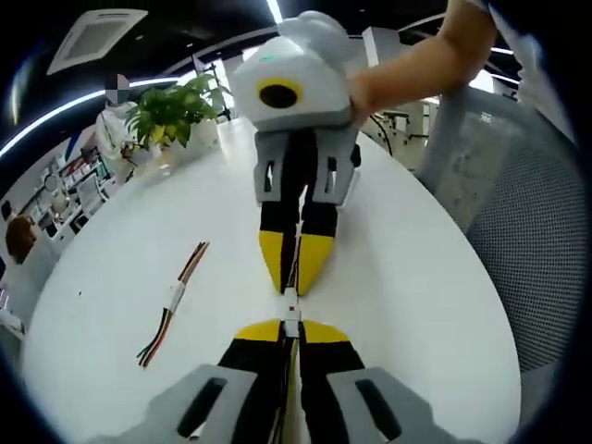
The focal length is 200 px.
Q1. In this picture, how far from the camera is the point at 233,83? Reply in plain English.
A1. The camera's distance to the point at 233,83 comes out to 9.0 cm.

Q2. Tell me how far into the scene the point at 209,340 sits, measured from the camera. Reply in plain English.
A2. The distance between the lens and the point at 209,340 is 12.6 cm.

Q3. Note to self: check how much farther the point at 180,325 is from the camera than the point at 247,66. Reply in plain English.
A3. The distance from the camera to the point at 180,325 exceeds that to the point at 247,66 by 5.8 cm.

